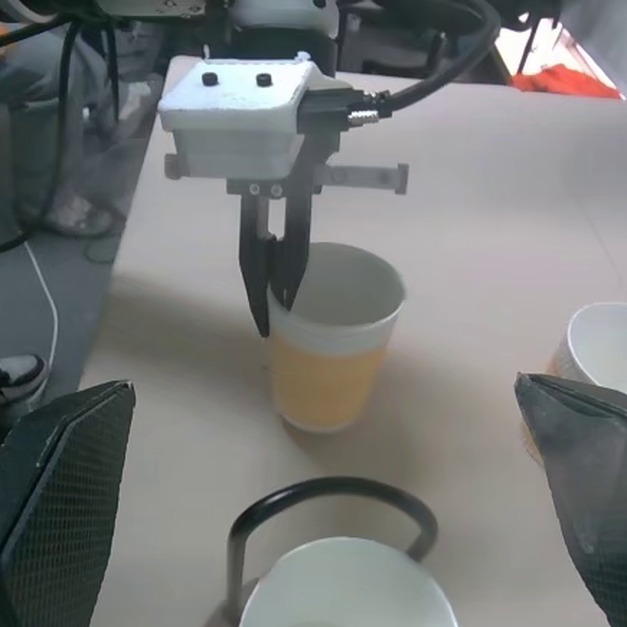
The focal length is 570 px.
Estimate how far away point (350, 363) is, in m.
0.290
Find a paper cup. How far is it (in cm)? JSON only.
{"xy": [329, 345], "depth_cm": 27.9}
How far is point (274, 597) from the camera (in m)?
0.216
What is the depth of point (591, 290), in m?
0.461
